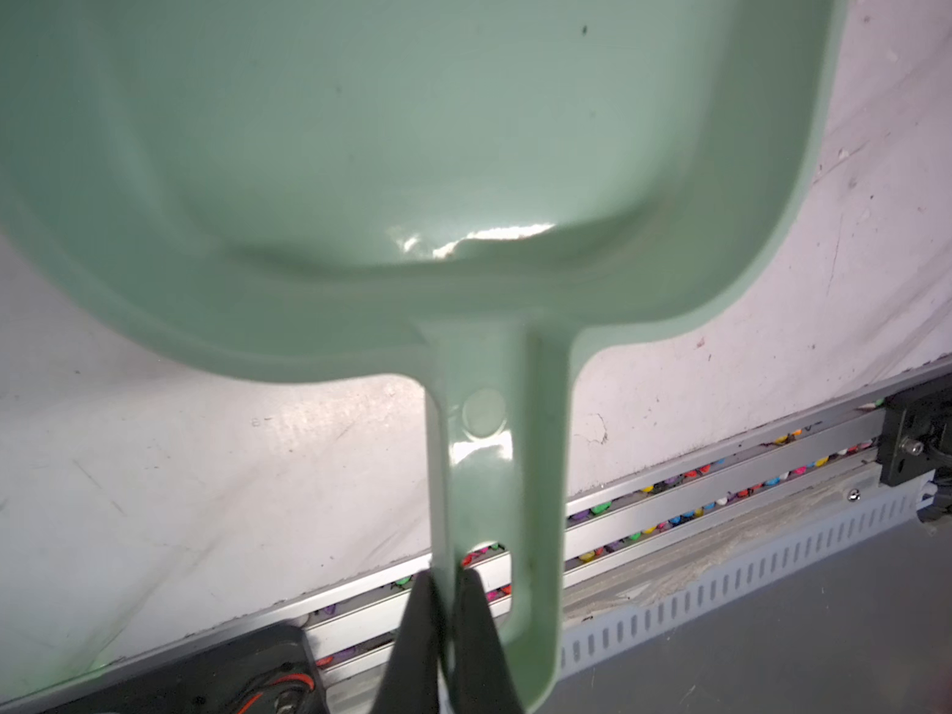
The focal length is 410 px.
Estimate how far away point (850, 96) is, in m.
0.21
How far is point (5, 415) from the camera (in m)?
0.15
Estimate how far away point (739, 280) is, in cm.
8.2
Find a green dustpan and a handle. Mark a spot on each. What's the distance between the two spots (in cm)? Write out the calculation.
Green dustpan: at (453, 194), depth ~ 9.5 cm
Handle: at (498, 390), depth ~ 8.0 cm
Offset across the image ~ 4.2 cm
Depth offset = 9.5 - 8.0 = 1.5 cm
Distance = sqrt(offset across the image**2 + depth offset**2) = sqrt(4.2**2 + 1.5**2) = 4.5 cm
